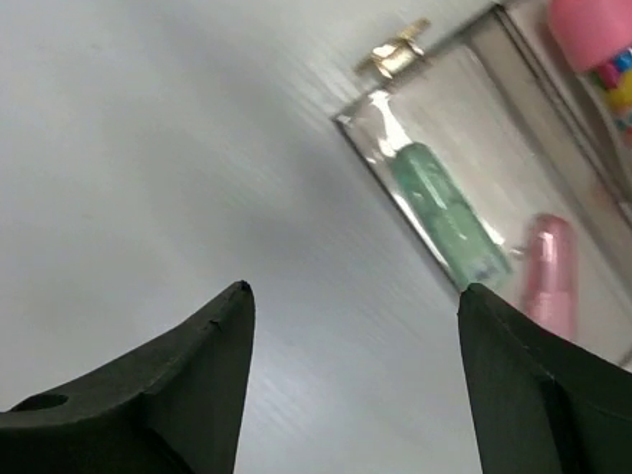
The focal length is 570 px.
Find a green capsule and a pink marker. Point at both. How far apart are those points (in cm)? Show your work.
Green capsule: at (457, 231), depth ≈ 29.4 cm
Pink marker: at (549, 292), depth ≈ 30.2 cm
Offset across the image ≈ 6.0 cm
Depth offset = 30.2 - 29.4 = 0.8 cm
Straight-line distance = sqrt(offset across the image^2 + depth offset^2) = sqrt(6.0^2 + 0.8^2) = 6.1 cm
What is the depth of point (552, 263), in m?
0.300
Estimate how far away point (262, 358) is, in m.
0.301
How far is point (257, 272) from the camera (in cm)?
29.5
